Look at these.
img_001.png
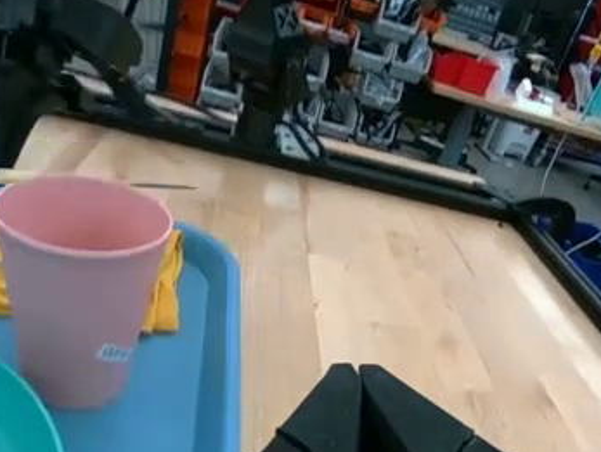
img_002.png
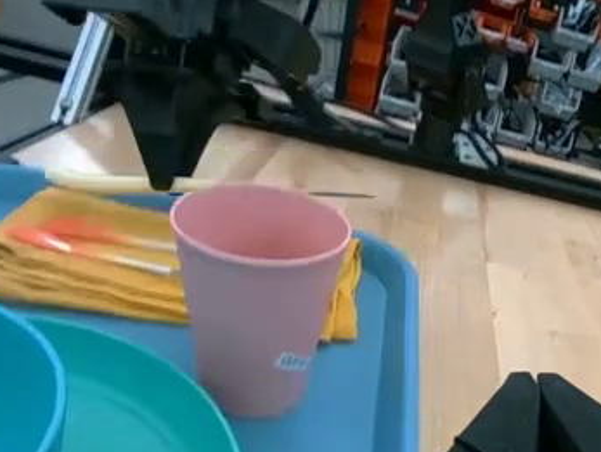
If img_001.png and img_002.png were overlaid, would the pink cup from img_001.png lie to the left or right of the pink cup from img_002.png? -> left
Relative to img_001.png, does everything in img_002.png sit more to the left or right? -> right
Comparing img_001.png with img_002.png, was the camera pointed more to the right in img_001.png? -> yes
